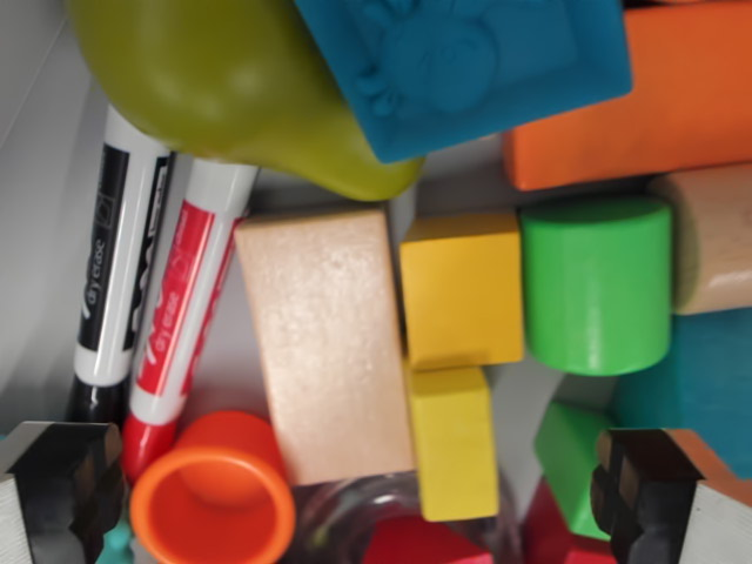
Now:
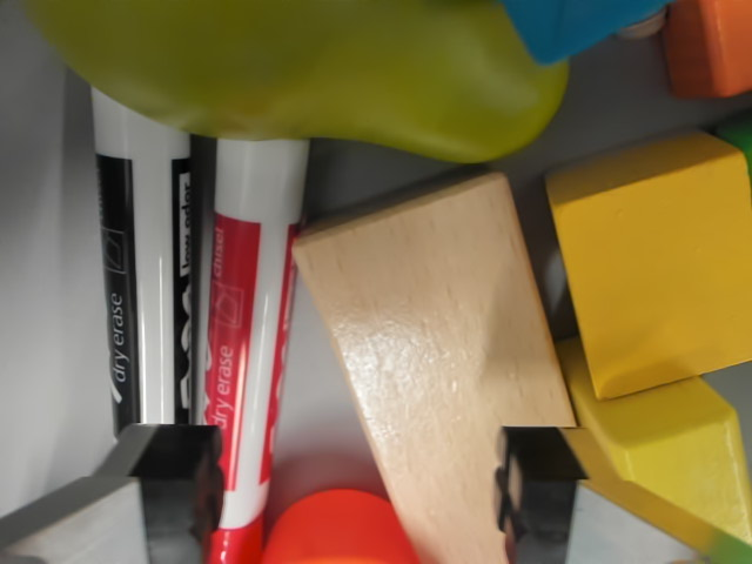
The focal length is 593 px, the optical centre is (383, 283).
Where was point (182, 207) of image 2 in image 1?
[158, 189]
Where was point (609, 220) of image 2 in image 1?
[435, 256]
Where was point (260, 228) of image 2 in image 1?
[214, 217]
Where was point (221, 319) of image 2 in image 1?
[174, 273]
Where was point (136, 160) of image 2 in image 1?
[132, 154]
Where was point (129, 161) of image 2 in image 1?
[127, 154]
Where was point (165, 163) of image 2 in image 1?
[152, 159]
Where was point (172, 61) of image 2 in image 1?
[177, 120]
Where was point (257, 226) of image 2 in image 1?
[212, 215]
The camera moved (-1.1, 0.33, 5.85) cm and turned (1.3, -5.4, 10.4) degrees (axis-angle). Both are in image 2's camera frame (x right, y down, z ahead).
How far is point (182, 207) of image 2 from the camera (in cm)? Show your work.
Match in image 1: (158, 189)
Lens distortion: small
Without the rotation = (158, 189) rotated by (-1.3, 5.4, -10.4) degrees = (209, 241)
Disparity in y = 241 - 207 = 34 px
Pixels from centre = 241 - 283 = -42 px
Depth = (focal length * move down - pixels from centre * move ahead) / disparity = (593 * 0.33 - (-42) * 5.85) / 34 = (195.69 - (-245.7)) / 34 = 441.39 / 34 = 13.0 cm
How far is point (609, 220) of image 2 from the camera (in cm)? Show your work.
Match in image 1: (435, 256)
Lens distortion: small
Without the rotation = (435, 256) rotated by (-1.3, 5.4, -10.4) degrees = (487, 255)
Disparity in x = 487 - 609 = -122 px
Pixels from centre = 487 - 383 = 104 px
Depth = (focal length * move right - pixels from centre * move ahead) / disparity = (593 * (-1.1) - 104 * 5.85) / (-122) = (-652.3 - 608.4) / (-122) = -1260.7 / (-122) = 10.3 cm
